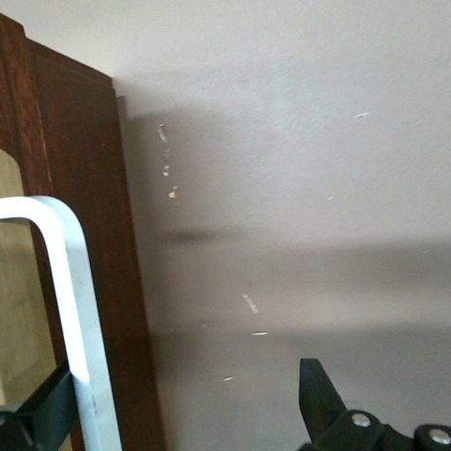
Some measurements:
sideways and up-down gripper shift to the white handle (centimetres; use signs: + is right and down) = (-4.4, -6.8)
